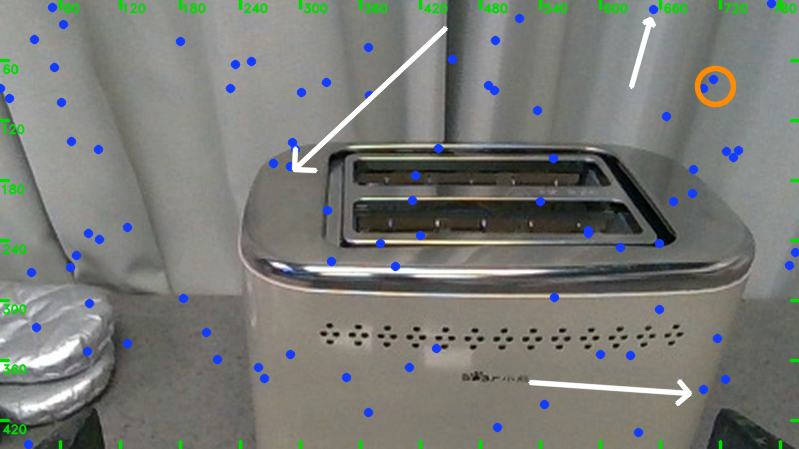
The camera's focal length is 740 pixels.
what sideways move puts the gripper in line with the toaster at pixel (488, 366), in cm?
6.5 right

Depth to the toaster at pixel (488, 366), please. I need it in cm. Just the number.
34.7

